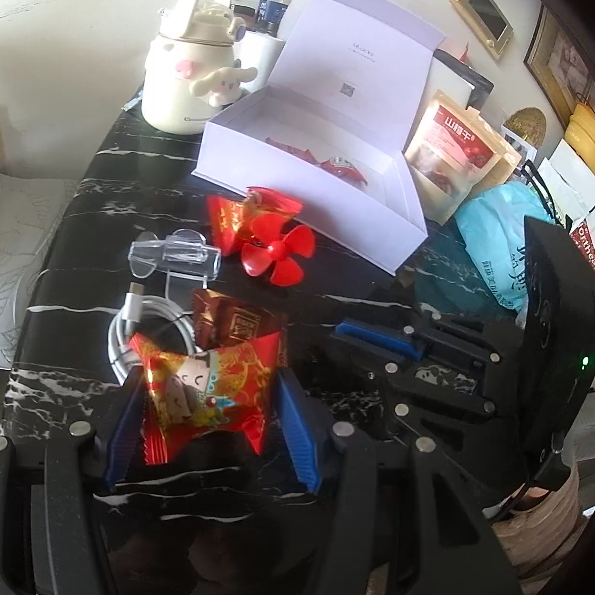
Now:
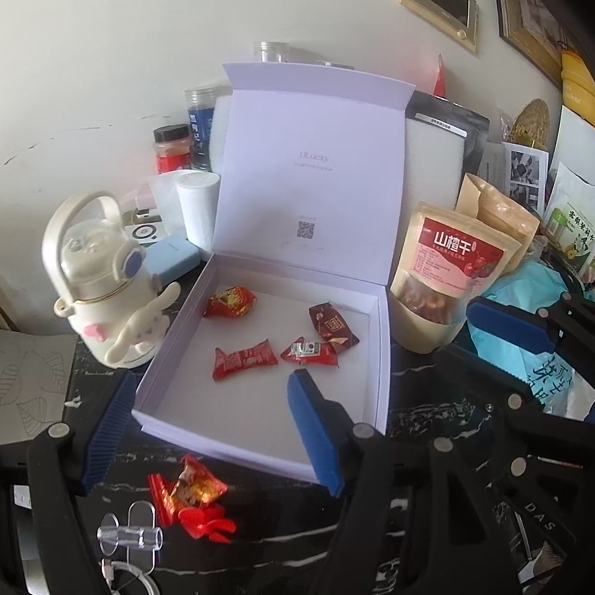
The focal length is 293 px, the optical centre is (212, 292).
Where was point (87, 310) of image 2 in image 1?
[187, 48]
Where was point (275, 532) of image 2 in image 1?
[336, 291]
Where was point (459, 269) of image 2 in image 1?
[460, 149]
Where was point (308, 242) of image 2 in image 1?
[347, 99]
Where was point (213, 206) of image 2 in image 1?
[274, 59]
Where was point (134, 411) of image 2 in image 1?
[218, 126]
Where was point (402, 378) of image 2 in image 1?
hidden
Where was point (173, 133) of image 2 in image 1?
[243, 9]
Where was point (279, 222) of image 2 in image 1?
[328, 78]
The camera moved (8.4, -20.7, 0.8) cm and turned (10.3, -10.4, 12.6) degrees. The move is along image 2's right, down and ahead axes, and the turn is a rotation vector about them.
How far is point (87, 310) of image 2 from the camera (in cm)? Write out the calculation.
In image 1: (187, 48)
Lens distortion: too large to triangulate
Depth ~ 24.8 cm
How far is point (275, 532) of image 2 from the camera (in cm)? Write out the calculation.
In image 1: (336, 291)
Lens distortion: too large to triangulate
Depth ~ 19.4 cm
